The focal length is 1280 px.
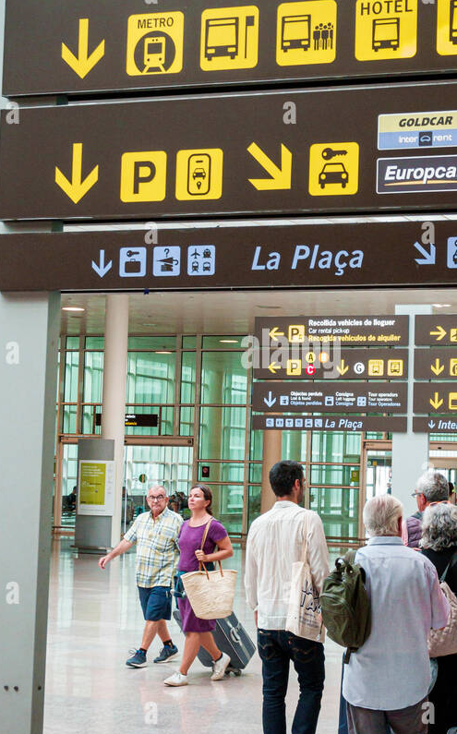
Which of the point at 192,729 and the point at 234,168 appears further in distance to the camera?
the point at 192,729

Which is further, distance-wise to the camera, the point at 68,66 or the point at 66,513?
the point at 66,513

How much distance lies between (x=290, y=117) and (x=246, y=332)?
36.1 metres

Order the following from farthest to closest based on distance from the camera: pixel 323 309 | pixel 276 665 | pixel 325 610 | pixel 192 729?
pixel 323 309 > pixel 192 729 > pixel 276 665 > pixel 325 610

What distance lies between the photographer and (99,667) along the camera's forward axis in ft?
41.6

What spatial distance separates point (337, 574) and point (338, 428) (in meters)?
8.62

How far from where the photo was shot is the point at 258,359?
15.7 metres

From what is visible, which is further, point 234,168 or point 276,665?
point 276,665

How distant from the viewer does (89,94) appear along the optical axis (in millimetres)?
5652

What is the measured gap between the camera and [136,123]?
18.0 ft

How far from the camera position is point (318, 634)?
26.4 ft

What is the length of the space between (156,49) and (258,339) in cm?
1018

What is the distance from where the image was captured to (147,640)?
12.9m

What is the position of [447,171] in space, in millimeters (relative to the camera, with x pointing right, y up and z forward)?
(860, 769, 5003)

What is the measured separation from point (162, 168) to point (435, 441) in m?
34.6

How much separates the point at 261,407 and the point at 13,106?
10.1m

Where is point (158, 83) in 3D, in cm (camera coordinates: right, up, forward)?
(-30, 121, 549)

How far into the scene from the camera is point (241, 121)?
17.4ft

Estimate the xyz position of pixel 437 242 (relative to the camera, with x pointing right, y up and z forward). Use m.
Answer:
(0.81, 0.48, 4.94)

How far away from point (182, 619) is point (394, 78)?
8014mm

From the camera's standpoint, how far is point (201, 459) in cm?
4316

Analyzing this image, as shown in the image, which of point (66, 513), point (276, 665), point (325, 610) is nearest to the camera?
point (325, 610)

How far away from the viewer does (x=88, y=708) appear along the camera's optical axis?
10404mm
